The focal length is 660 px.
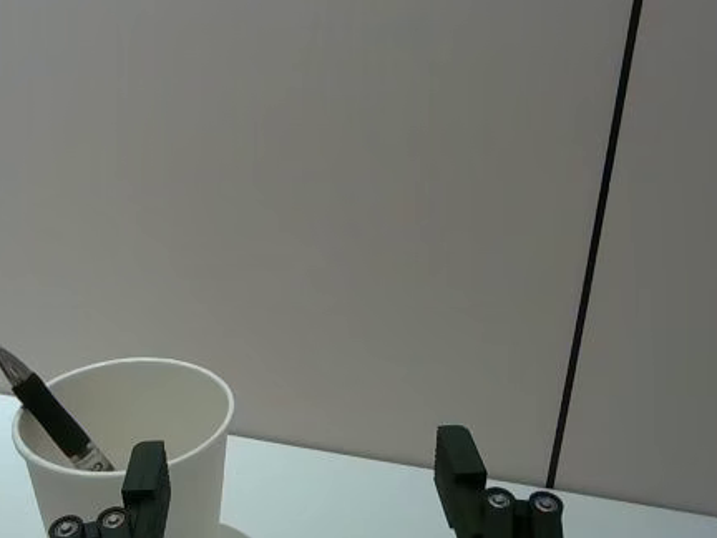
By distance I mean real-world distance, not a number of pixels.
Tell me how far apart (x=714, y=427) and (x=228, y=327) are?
283 millimetres

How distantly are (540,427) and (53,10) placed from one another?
0.37 m

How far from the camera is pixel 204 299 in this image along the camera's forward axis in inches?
15.94

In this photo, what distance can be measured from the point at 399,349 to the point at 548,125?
0.495 ft

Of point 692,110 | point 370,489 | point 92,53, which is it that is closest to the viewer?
point 692,110

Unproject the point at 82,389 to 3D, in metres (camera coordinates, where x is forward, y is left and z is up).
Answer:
(0.274, 0.121, -0.053)

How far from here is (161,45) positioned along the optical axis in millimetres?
350

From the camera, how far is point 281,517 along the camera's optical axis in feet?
1.23

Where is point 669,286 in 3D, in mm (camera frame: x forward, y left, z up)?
(357, -160, -9)

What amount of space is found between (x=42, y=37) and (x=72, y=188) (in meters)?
0.09

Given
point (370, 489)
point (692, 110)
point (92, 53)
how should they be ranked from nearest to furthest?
point (692, 110) < point (92, 53) < point (370, 489)

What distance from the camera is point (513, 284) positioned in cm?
37.0

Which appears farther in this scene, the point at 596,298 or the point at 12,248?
the point at 12,248

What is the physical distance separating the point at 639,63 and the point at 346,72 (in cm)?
14.0

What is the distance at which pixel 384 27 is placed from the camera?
0.33m

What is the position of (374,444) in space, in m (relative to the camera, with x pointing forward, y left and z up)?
(0.423, -0.009, -0.112)

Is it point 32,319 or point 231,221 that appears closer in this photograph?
point 231,221

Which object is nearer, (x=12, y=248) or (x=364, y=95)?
(x=364, y=95)

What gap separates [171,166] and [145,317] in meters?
0.10

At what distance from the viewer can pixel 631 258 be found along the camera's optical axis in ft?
1.16

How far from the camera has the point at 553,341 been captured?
0.38 meters

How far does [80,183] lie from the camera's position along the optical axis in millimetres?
388

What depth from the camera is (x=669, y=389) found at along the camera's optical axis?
1.240ft
